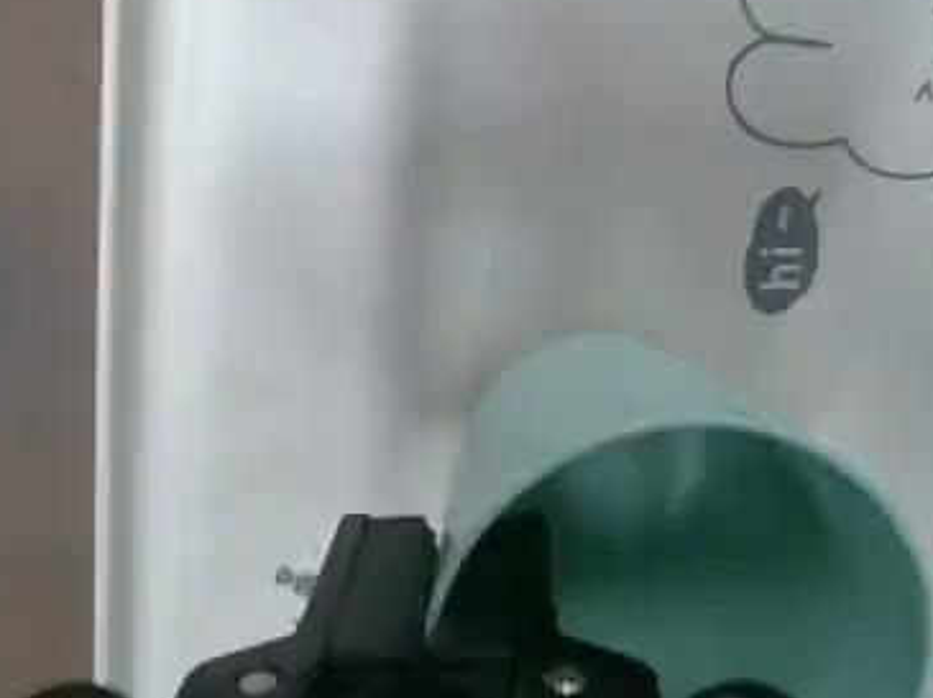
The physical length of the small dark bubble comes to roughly 1 in.
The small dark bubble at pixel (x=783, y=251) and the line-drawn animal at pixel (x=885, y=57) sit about 2 in from each other.
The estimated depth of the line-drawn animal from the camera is 8 in.
